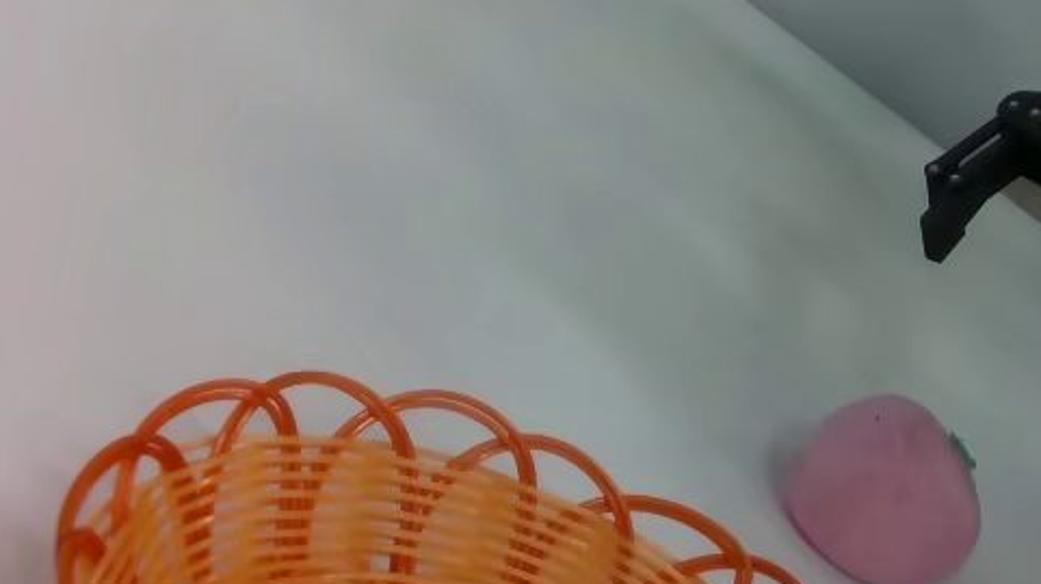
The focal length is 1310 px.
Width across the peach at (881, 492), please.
Roughly 5.7 centimetres.
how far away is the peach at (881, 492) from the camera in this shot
Roughly 40.0 centimetres.
